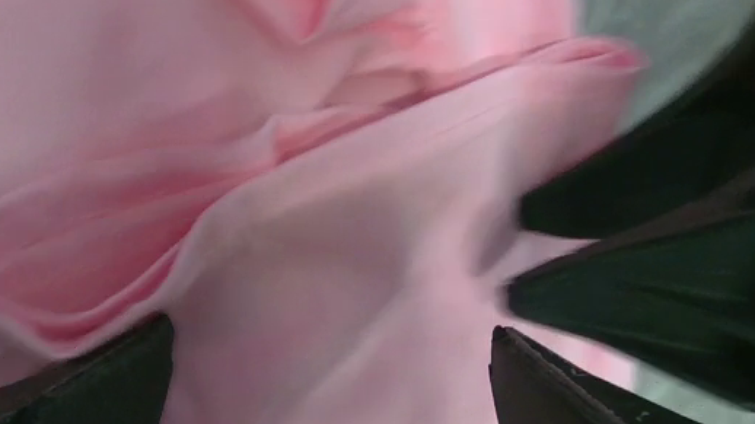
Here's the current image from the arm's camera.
The straight-line distance between the gripper tips and the pink cloth @ 268,130 is 2.3 inches.
